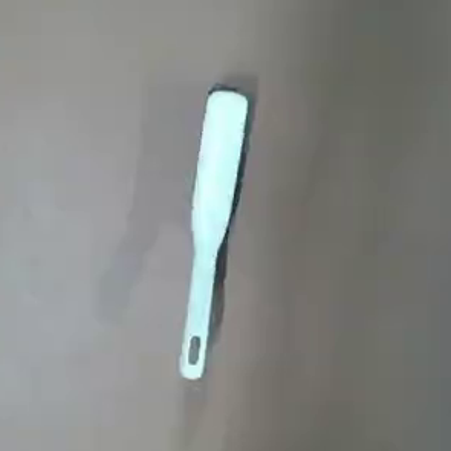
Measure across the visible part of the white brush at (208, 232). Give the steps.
True span ≈ 27.6 cm
Edge pixels: (186, 378), (230, 91)
Span in the image = sqrt((230 - 186)^2 + (378 - 91)^2) = 290 px
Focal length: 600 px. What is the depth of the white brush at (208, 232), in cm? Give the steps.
Depth = focal length * true span / span in the image = 600 * 27.6 / 290 = 57.1 cm
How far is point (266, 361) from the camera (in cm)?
66.1
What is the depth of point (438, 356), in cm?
65.7
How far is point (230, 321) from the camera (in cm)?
65.1
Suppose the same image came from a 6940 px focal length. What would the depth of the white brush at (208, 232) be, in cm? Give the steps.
Depth = focal length * true span / span in the image = 6940 * 27.6 / 290 = 660.5 cm
